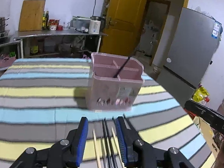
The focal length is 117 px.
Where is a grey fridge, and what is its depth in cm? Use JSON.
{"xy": [190, 50], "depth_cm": 88.6}
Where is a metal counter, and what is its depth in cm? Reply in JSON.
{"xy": [60, 32], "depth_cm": 118.3}
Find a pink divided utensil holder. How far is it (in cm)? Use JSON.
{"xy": [115, 85], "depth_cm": 29.2}
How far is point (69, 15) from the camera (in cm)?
141.1
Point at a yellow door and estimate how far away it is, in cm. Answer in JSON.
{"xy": [128, 16], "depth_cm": 159.6}
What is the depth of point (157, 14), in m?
2.80
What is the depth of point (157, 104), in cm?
41.3
